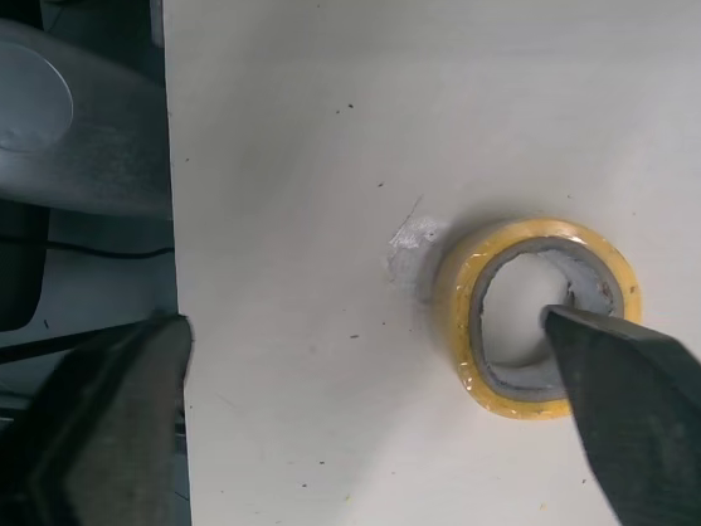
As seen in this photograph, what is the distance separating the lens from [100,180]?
27.4cm

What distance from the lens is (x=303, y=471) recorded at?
0.439 feet

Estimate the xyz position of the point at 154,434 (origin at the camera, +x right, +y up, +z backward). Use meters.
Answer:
(-0.031, -0.027, -0.077)

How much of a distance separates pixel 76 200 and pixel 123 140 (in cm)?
4.4

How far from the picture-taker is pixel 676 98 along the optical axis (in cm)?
12.3

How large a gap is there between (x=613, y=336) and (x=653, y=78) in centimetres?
7.9

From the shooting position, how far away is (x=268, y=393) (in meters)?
0.132

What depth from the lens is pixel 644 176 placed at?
0.408ft

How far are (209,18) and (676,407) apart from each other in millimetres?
128

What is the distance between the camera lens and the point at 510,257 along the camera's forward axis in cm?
11.4

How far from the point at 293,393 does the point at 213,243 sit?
0.045m

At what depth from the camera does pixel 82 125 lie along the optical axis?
0.852 ft

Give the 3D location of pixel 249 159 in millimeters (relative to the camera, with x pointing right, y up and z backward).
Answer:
(-26, 27, -127)

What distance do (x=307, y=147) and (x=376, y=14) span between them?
0.037 meters

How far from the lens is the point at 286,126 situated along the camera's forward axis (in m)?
0.126

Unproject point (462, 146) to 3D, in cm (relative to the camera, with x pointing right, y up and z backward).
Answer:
(2.8, 2.9, -12.5)

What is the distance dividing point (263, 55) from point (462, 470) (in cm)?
12.0

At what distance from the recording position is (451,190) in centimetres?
12.6
